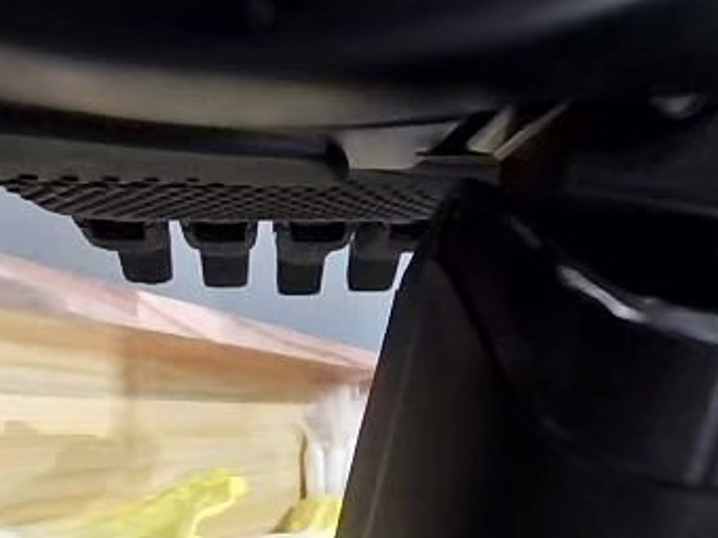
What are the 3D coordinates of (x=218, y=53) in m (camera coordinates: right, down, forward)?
(-0.010, -0.016, 0.047)

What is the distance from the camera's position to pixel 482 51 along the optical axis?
0.155ft

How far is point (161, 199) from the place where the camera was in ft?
0.259

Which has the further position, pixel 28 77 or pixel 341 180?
pixel 341 180

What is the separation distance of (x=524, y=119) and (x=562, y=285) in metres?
0.016

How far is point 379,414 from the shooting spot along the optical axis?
2.78 inches

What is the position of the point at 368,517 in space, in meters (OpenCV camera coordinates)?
(0.001, 0.027, 0.065)

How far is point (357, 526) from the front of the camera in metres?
0.068

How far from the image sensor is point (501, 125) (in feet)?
0.188

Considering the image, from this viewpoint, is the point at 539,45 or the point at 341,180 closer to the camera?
the point at 539,45

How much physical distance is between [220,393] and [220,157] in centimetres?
27.4

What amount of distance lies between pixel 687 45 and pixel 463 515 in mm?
38

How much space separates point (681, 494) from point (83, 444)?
0.215m

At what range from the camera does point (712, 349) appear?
45 mm

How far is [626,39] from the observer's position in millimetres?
48

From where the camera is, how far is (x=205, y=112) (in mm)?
51

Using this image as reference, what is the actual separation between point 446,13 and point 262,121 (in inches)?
0.64

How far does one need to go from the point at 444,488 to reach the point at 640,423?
1.6cm

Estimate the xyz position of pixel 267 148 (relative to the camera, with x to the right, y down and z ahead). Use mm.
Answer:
(-9, -11, 58)

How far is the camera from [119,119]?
0.052 metres
